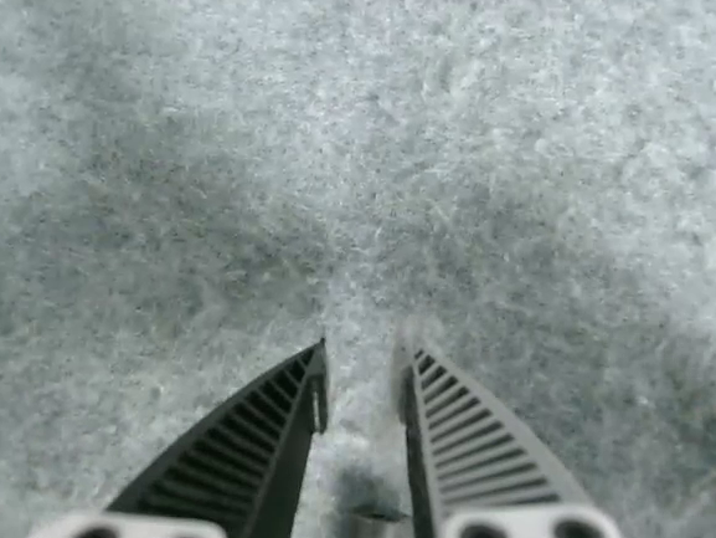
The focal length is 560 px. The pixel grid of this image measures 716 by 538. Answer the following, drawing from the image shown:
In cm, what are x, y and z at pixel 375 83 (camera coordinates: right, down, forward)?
(0.6, -6.1, 18.6)

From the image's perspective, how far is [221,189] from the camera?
175mm

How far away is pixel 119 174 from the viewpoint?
0.17 m

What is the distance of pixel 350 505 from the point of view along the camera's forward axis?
158mm

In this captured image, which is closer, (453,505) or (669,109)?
(453,505)

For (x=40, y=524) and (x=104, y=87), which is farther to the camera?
(x=104, y=87)

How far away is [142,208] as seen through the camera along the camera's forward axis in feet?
0.56

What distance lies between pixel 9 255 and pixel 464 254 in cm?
13.8

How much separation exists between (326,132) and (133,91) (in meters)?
0.06

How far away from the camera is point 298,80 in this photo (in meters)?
0.18

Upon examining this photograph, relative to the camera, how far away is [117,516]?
0.08m

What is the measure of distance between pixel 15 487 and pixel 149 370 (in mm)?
47

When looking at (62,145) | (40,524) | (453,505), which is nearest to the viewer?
(453,505)

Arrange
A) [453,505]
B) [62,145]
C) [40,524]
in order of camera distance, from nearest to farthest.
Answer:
[453,505] → [40,524] → [62,145]

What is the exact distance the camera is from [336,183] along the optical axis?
0.583 ft

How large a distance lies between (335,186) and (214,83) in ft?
0.17

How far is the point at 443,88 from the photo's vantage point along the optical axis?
0.612ft

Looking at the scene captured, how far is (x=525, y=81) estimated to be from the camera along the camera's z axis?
0.19 m

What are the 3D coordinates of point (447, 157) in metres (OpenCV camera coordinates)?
(0.029, -0.036, 0.182)

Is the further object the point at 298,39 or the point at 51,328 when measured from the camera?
the point at 298,39

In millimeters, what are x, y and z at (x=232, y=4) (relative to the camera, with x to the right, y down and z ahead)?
(-42, -88, 188)

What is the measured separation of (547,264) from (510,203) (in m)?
0.02

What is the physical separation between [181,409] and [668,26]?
0.20m
